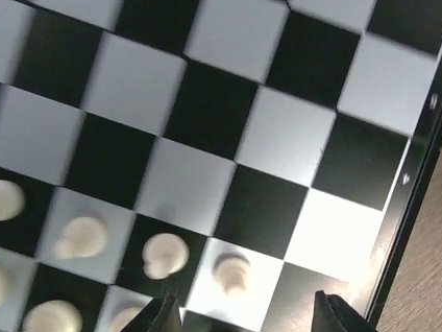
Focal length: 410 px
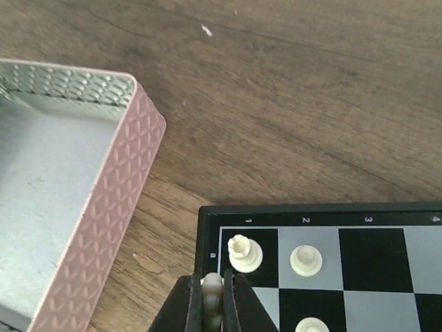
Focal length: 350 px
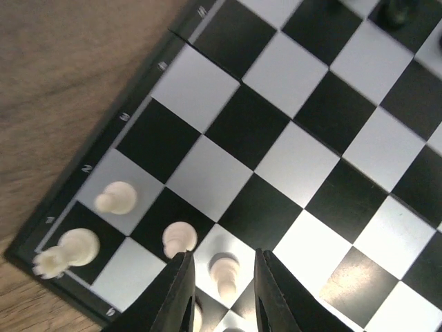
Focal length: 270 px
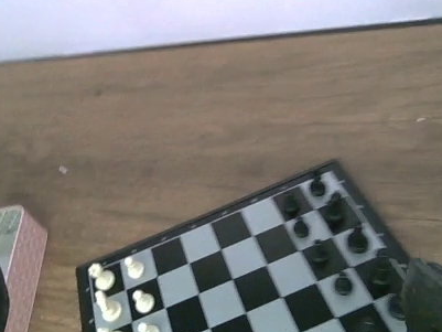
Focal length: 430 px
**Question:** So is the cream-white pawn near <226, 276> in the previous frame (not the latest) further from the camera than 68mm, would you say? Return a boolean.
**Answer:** True

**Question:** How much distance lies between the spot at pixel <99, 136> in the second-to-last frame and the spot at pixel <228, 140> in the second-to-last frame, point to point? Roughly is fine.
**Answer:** 64mm

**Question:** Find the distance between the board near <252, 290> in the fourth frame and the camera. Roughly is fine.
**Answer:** 375mm

